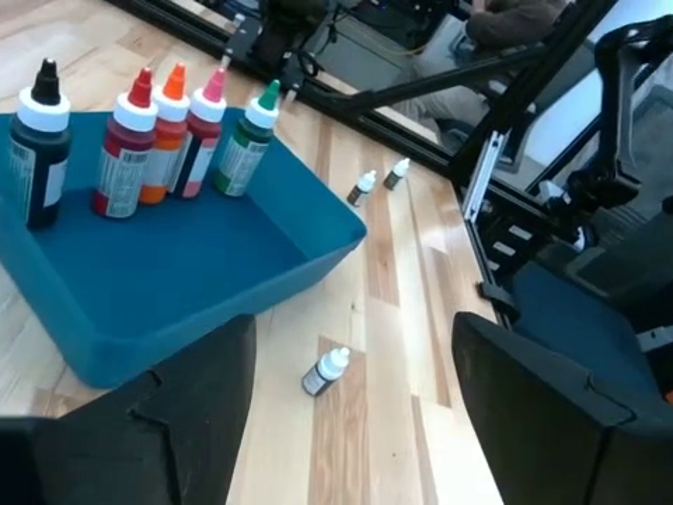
How wide does the hand have to open to take the small green-labelled bottle at (253, 133)? 3.1 centimeters
Please tell me how long the small green-labelled bottle at (253, 133) is. 11.7 centimeters
what depth is the small green-labelled bottle at (253, 133) at 40.9 centimeters
Range to the tray? 33.4 centimeters
